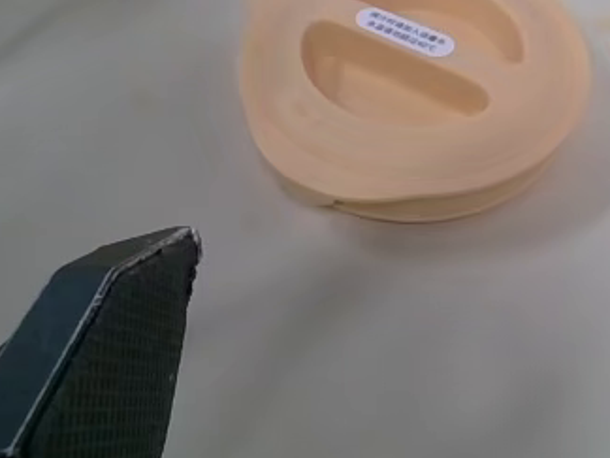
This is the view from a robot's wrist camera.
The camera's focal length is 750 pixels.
less depth (the spot at (405, 117) vs the spot at (507, 441)) = the spot at (507, 441)
distance from the spot at (369, 200) to the spot at (507, 441) = 8.2 cm
camera depth of the spot at (0, 219) = 26.2 cm
